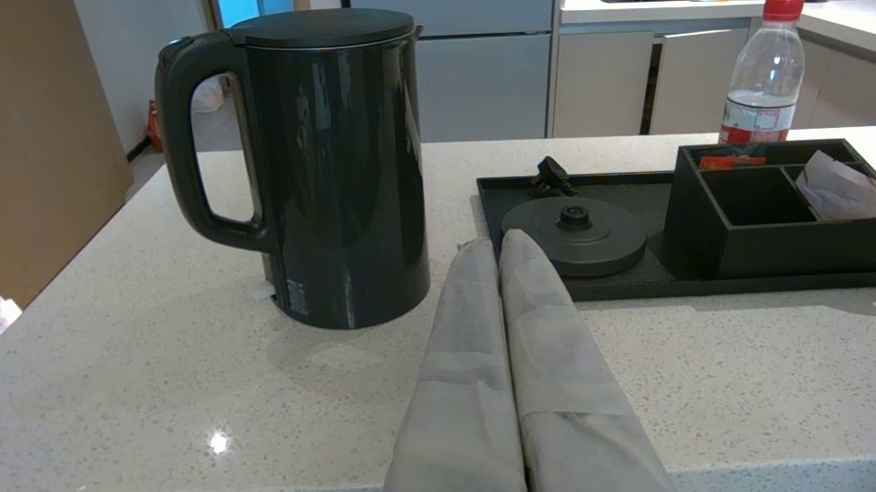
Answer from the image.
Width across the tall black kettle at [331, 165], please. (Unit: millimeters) 180 mm
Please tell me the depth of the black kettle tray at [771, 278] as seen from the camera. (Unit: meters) 0.516 m
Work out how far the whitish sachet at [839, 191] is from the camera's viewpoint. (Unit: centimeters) 50.4 cm
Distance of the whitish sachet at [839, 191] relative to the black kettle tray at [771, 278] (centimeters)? 9.1 cm
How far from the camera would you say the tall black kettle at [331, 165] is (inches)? 16.4 in
